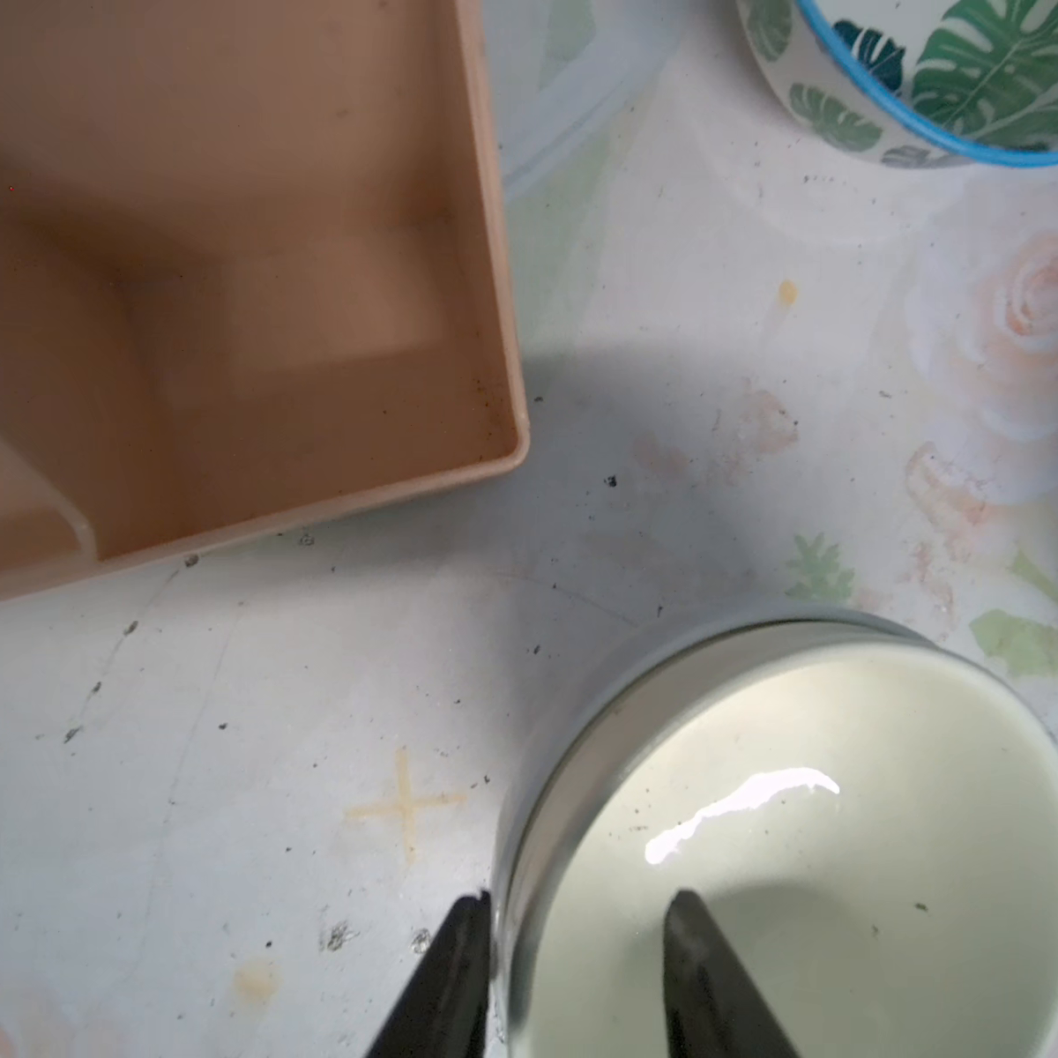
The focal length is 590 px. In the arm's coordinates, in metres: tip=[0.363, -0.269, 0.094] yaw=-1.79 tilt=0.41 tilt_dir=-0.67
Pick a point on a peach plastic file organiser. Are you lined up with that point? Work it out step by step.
Peach plastic file organiser: pixel (134, 310)
Going straight down, the gripper lands at: (531, 713)
Error right in the picture ≈ -0.092 m
Error up in the picture ≈ 0.100 m
Picture right, in the arm's axes = (cos(yaw), sin(yaw)) = (cos(-1.79), sin(-1.79)) = (-0.217, -0.976)
Picture up, in the arm's axes = (-sin(yaw), cos(yaw)) = (0.976, -0.217)
Move = error right × picture right + error up × picture up = -0.092 × (-0.217, -0.976) + 0.100 × (0.976, -0.217) = (0.118, 0.068) m
New position = tip + move = (0.363, -0.269) + (0.118, 0.068) = (0.481, -0.201) m
Length of the move = √(0.118² + 0.068²) = 0.136 m
Lined up (within 0.02 m)? 0.136 ≥ 0.02, so no
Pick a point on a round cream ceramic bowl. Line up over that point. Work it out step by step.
Round cream ceramic bowl: pixel (816, 773)
Going straight down, the gripper lands at: (531, 713)
Error right in the picture ≈ 0.062 m
Error up in the picture ≈ -0.003 m
Picture right, in the arm's axes = (cos(yaw), sin(yaw)) = (cos(-1.79), sin(-1.79)) = (-0.217, -0.976)
Picture up, in the arm's axes = (-sin(yaw), cos(yaw)) = (0.976, -0.217)
Move = error right × picture right + error up × picture up = 0.062 × (-0.217, -0.976) + (-0.003) × (0.976, -0.217) = (-0.016, -0.060) m
New position = tip + move = (0.363, -0.269) + (-0.016, -0.060) = (0.347, -0.329) m
Length of the move = √((-0.016)² + (-0.060)²) = 0.062 m
Lined up before the move (within 0.02 m)? 0.062 ≥ 0.02, so no
